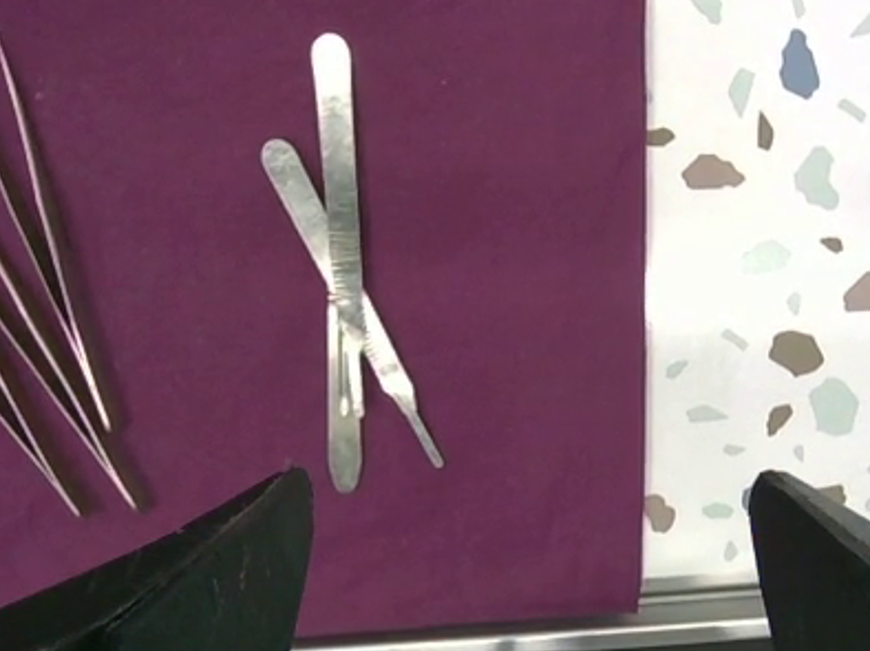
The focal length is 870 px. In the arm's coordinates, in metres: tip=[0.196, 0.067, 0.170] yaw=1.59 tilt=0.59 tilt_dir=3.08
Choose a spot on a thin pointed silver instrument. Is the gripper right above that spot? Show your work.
Thin pointed silver instrument: pixel (3, 409)
Where the gripper would land: (511, 311)
Gap right in the picture: about -0.177 m
Gap up in the picture: about -0.032 m
Picture right, in the arm's axes = (cos(yaw), sin(yaw)) = (cos(1.59), sin(1.59)) = (-0.019, 1.000)
Picture up, in the arm's axes = (-sin(yaw), cos(yaw)) = (-1.000, -0.019)
Move = gap right * picture right + gap up * picture up = -0.177 * (-0.019, 1.000) + (-0.032) * (-1.000, -0.019) = (0.035, -0.176) m
Goal = tip + move = (0.196, 0.067) + (0.035, -0.176) = (0.231, -0.109) m
Distance to move = sqrt(0.035^2 + (-0.176)^2) = 0.179 m
Lined up (within 0.02 m)? 0.179 >= 0.02, so no
